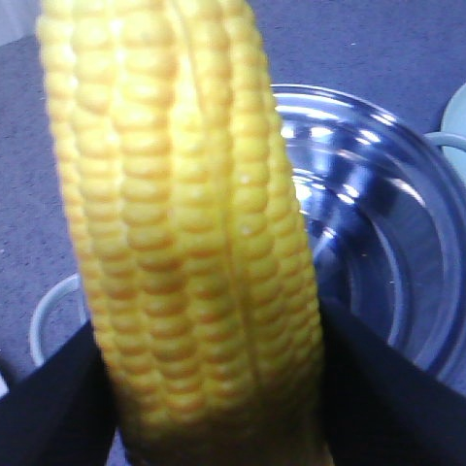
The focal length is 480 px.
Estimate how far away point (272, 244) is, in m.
0.09
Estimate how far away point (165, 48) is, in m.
0.08
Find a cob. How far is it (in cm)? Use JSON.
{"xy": [187, 235], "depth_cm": 8.1}
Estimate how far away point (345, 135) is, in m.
0.33
